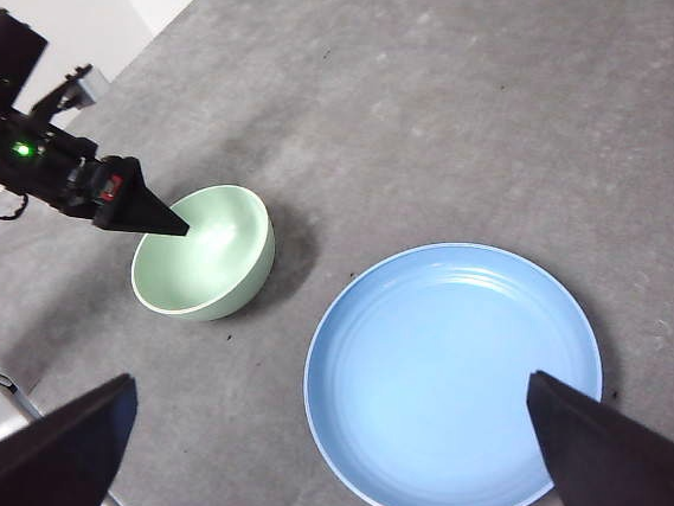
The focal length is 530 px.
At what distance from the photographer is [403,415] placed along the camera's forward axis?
377 millimetres

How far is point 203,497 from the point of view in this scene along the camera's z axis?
397 mm

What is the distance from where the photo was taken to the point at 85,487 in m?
0.101

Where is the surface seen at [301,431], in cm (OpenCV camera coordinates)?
(-2.7, 13.5, 39.9)

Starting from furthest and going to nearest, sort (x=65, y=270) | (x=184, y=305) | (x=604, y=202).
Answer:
(x=65, y=270)
(x=184, y=305)
(x=604, y=202)

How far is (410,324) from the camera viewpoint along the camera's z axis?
1.346 ft

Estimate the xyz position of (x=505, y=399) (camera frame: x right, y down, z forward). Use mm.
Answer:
(113, 99, 361)

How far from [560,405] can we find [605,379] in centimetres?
28.5

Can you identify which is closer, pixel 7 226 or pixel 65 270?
pixel 65 270

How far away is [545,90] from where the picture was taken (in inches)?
19.96

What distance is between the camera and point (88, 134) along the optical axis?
74.6 centimetres

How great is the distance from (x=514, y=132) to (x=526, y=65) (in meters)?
0.088

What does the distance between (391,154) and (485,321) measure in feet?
0.675

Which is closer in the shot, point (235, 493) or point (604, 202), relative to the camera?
point (235, 493)

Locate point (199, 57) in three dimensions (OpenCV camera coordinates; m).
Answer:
(-0.195, -0.277, 0.762)

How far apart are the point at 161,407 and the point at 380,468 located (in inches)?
7.94

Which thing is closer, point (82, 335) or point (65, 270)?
point (82, 335)

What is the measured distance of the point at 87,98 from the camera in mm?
410

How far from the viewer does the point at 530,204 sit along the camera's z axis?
1.457 ft

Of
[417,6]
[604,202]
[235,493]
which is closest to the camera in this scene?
[235,493]

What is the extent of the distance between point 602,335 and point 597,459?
306 millimetres

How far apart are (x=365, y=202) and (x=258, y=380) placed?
0.191 m

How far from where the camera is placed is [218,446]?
16.35 inches
